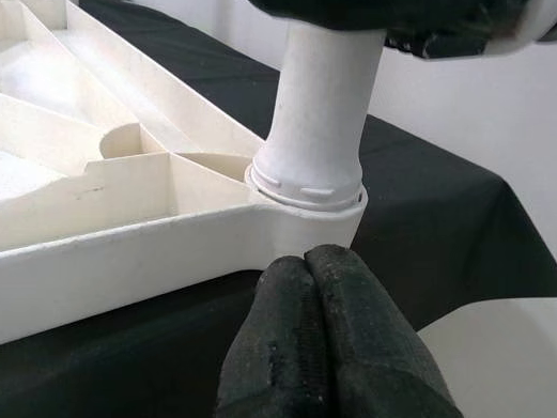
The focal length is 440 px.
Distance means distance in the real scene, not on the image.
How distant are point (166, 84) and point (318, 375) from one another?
26.5cm

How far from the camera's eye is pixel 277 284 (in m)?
0.08

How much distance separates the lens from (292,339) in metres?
0.06

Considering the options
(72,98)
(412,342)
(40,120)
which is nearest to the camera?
(412,342)

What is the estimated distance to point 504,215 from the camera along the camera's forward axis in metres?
0.35

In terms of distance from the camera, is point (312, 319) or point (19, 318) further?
point (19, 318)

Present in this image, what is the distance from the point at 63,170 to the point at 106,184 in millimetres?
57

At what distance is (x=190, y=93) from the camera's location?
0.26 metres

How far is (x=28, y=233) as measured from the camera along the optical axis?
0.559ft

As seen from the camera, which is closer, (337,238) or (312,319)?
(312,319)

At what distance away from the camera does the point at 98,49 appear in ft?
1.25

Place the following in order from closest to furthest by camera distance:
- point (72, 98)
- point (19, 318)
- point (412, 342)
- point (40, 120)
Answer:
point (412, 342) < point (19, 318) < point (40, 120) < point (72, 98)

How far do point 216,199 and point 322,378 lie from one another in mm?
132

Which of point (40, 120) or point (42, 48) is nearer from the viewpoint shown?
point (40, 120)

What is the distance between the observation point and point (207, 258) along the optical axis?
0.17m

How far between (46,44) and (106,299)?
272 mm

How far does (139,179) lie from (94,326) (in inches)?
2.51

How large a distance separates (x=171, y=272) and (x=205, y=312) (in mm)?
22

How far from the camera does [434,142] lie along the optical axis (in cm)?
48.4

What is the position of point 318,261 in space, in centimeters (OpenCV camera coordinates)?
(0.8, 1.0, 8.5)

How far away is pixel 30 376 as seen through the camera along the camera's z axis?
0.14 metres

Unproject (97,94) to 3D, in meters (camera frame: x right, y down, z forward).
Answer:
(-0.107, -0.068, 0.259)

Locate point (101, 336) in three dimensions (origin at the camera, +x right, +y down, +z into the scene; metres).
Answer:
(-0.064, 0.046, 0.155)
